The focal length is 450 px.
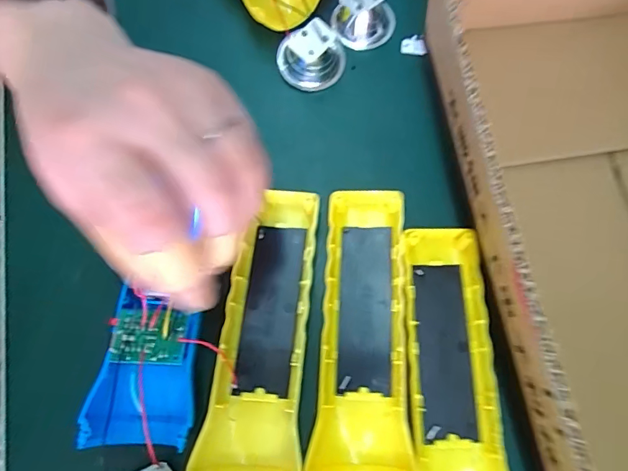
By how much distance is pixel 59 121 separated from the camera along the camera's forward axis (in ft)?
0.541

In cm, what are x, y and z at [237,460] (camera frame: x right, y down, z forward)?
(-3.7, 11.4, 24.7)

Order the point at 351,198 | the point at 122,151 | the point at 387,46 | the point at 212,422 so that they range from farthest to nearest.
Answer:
the point at 387,46
the point at 351,198
the point at 212,422
the point at 122,151

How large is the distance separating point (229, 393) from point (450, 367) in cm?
11.6

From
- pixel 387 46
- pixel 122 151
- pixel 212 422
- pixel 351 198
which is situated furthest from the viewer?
pixel 387 46

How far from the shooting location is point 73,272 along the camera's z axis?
0.309m

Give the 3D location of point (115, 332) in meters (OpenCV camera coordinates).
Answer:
(-0.098, 0.048, 0.242)

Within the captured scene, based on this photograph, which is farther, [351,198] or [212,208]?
[351,198]

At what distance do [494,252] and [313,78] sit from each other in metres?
0.161

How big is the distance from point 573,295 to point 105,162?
26.3 cm

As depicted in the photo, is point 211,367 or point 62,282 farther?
point 62,282

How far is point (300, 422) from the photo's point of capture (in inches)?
9.11

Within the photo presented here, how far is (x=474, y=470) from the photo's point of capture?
0.231 meters

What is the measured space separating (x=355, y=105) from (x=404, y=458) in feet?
0.689

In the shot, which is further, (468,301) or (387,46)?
(387,46)

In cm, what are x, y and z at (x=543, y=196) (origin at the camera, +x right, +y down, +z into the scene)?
(14.7, -2.5, 26.9)

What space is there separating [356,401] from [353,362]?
0.063ft

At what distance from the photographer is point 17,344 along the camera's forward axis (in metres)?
0.291

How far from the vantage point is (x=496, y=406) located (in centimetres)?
22.6

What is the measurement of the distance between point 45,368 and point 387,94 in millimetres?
273

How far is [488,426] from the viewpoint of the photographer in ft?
0.745

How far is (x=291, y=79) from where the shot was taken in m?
0.293

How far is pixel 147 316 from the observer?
24.3 cm
